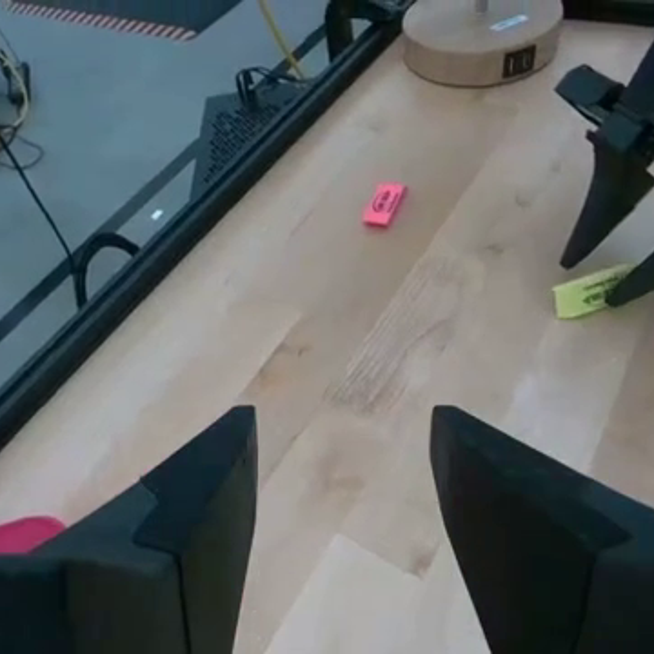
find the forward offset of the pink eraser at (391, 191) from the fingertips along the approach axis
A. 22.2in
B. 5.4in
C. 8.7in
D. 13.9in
D. 13.9in
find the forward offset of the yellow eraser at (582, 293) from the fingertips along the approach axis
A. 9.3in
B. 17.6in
A. 9.3in
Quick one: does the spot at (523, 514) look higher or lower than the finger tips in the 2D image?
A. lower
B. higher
A. lower
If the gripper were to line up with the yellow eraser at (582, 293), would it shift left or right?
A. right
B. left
A. right
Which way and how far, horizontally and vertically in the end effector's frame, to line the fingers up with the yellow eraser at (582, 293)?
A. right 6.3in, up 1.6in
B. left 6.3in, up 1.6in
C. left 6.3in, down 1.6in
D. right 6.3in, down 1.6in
D. right 6.3in, down 1.6in
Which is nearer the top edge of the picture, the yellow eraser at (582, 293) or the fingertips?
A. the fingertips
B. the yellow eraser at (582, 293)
B. the yellow eraser at (582, 293)
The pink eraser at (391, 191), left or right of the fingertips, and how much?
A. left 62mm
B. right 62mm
B. right 62mm
